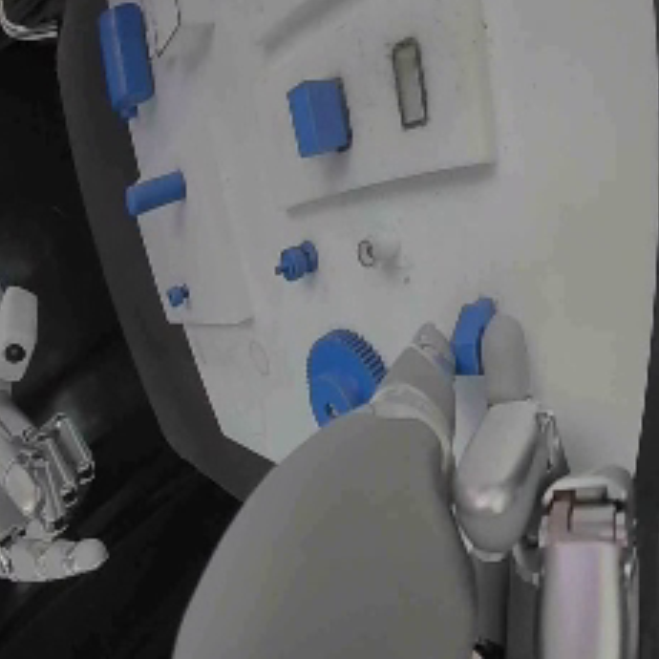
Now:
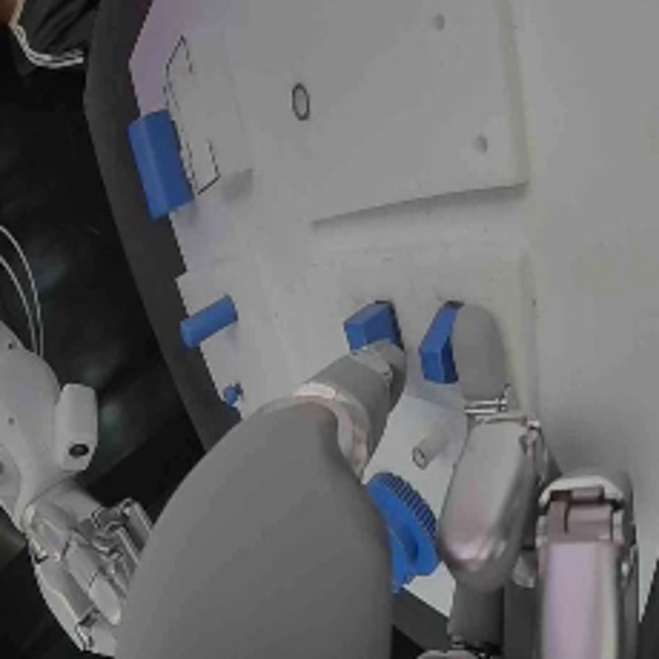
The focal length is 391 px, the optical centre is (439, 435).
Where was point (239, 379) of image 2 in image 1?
[185, 278]
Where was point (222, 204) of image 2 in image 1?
[181, 80]
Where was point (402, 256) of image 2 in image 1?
[351, 21]
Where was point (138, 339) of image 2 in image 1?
[101, 321]
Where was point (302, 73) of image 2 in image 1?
out of view
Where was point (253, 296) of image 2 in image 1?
[205, 169]
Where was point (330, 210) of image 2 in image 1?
[284, 14]
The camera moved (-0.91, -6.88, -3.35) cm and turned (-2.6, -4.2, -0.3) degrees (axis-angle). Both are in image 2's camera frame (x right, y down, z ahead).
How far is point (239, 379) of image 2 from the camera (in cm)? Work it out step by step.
Match in image 1: (185, 278)
Lens distortion: too large to triangulate
Estimated depth ~ 29.2 cm
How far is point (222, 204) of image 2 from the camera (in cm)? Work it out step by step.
Match in image 1: (181, 80)
Lens distortion: too large to triangulate
Estimated depth ~ 21.1 cm
